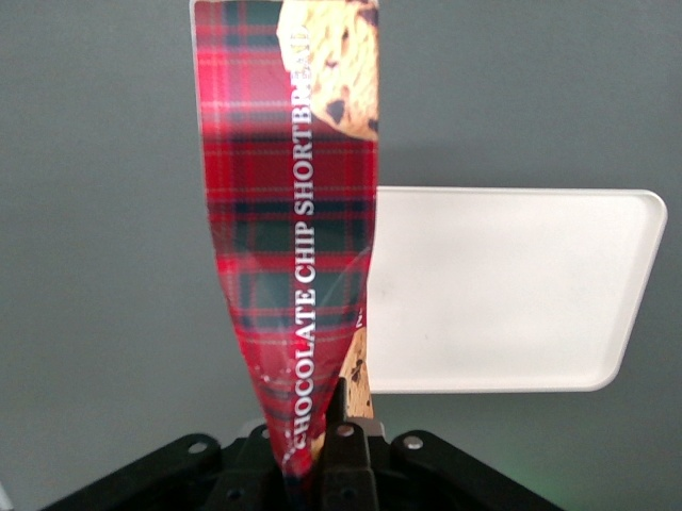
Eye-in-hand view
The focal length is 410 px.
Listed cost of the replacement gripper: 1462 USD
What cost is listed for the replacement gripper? 1462 USD
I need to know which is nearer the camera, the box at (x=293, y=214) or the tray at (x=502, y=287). The box.
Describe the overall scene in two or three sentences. A black gripper at the bottom of the view holds a red tartan package with white lettering and pictures of cookies on it. Beside it, an empty white tray with rounded corners rests on a plain grey surface.
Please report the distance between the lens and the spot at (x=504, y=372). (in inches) Approx. 21.0 in.
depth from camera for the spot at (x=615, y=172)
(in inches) Approx. 17.2 in.
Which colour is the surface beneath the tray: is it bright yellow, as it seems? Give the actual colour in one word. Grey
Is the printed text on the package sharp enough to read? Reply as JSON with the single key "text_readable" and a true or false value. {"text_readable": true}
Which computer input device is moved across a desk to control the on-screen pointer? A mouse
